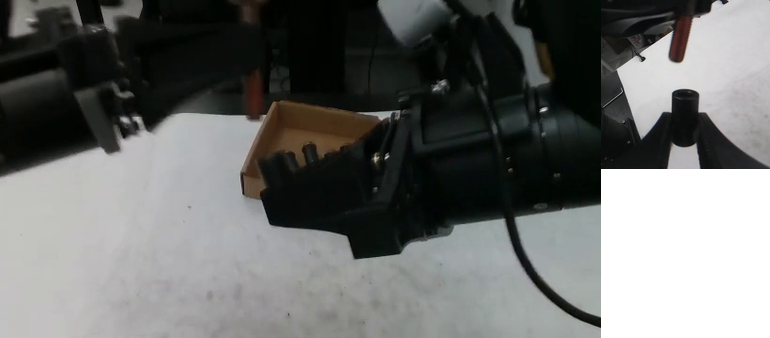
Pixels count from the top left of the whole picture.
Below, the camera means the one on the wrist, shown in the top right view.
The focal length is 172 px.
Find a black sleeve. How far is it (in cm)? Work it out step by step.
Pixel: (685, 116)
Opposite edges: (684, 147), (685, 89)
Apparent size = sqrt((685 - 684)^2 + (147 - 89)^2) = 58 px
Actual size ≈ 3.7 cm
Distance from the camera = focal length * actual size / apparent size = 172 * 3.7 / 58 = 11.0 cm
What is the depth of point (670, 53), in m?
0.099
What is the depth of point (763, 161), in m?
0.331
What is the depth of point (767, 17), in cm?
55.6
